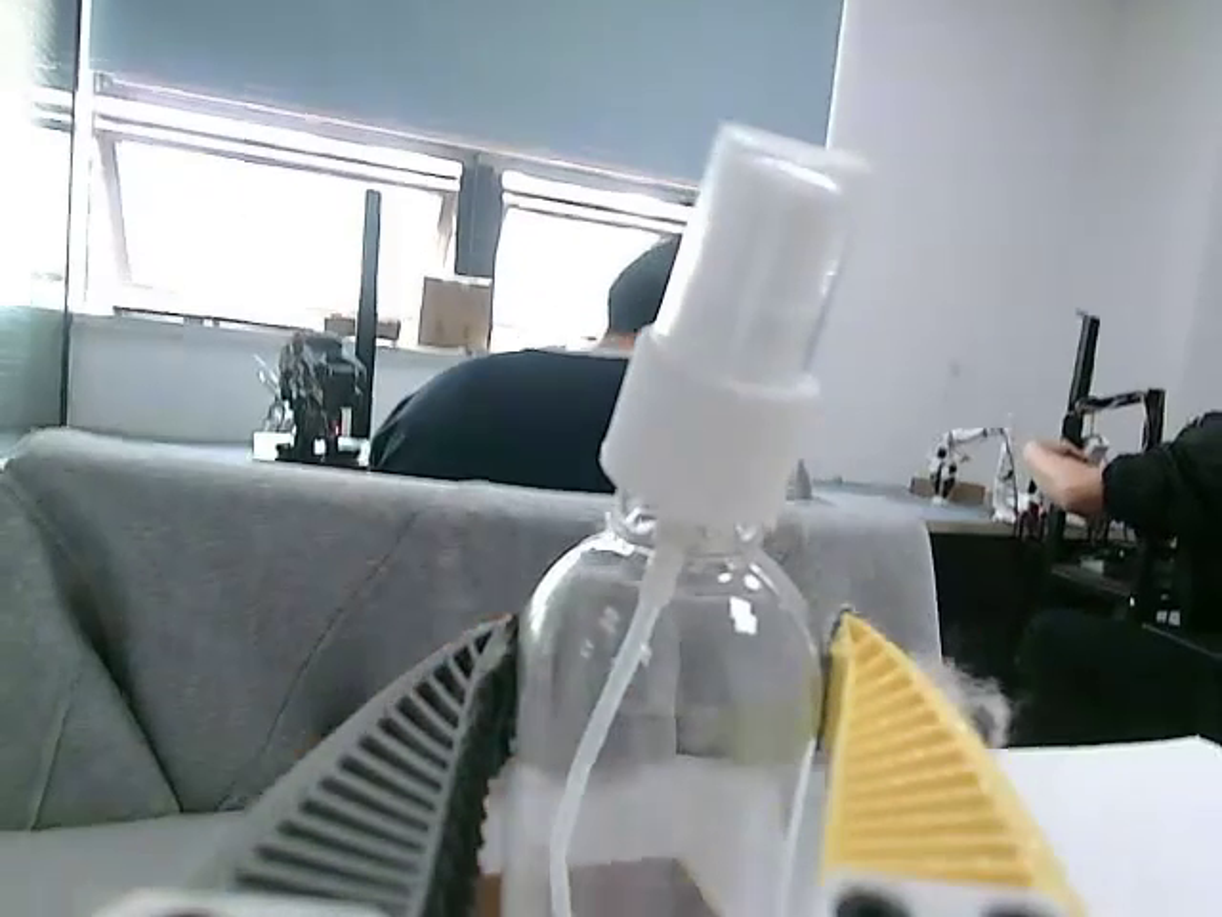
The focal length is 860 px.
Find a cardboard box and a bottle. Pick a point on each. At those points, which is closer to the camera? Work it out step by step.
Cardboard box: at (455, 306), depth ≈ 265.8 cm
Bottle: at (673, 677), depth ≈ 10.5 cm
Depths: 10.5 < 265.8
Closer: bottle
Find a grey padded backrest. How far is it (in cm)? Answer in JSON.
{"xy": [252, 597], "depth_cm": 44.8}
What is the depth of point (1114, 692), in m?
1.606
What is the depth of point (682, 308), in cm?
9.7
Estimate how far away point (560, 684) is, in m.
0.110
